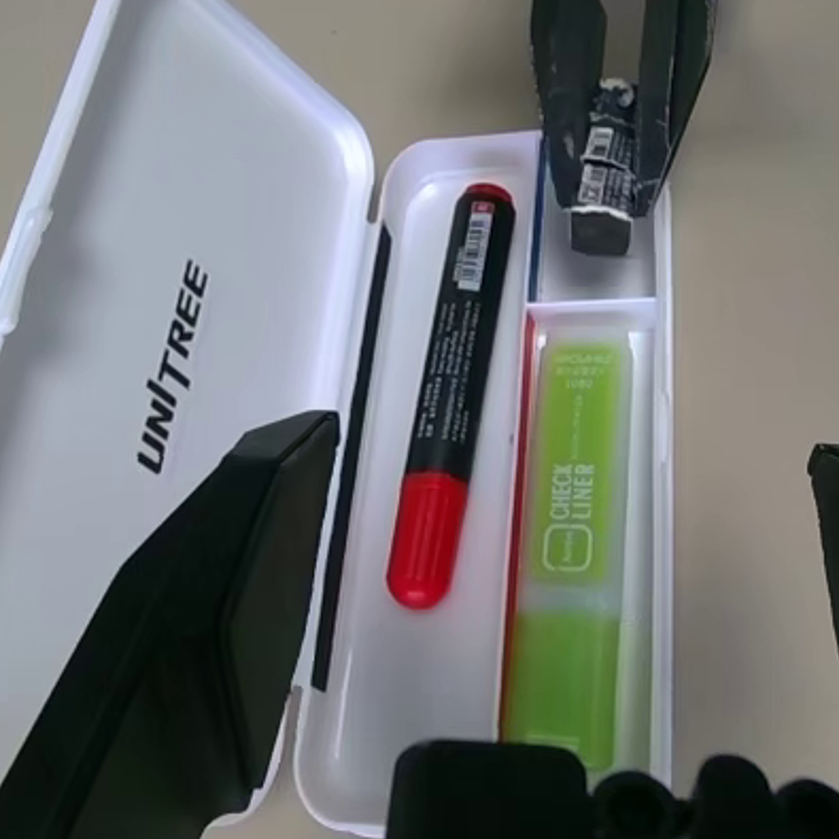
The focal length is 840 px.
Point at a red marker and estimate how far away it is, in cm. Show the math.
Location: (444, 425)
Edge pixels: (421, 393), (482, 403)
Span in the image = √((482 - 421)² + (403 - 393)²) = 62 px
Real span ≈ 1.6 cm
Depth = focal length · real span / span in the image = 840 · 1.6 / 62 = 21.7 cm
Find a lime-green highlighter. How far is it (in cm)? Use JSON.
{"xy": [576, 529], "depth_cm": 20.0}
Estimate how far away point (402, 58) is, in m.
0.29
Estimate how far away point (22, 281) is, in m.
0.16
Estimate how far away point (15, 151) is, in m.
0.32
